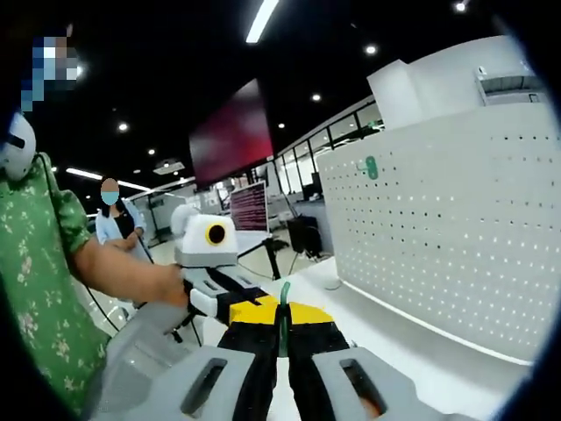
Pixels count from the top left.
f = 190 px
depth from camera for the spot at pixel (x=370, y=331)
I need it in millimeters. Somewhere near 300 mm.
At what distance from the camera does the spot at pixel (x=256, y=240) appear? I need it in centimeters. About 79.4 cm.
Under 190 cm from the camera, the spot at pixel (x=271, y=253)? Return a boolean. True
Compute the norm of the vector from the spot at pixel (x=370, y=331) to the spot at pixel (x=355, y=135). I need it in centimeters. Just about 411.2 cm.
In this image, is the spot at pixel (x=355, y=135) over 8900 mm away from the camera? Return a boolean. False
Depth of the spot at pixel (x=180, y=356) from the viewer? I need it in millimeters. 255 mm or so.
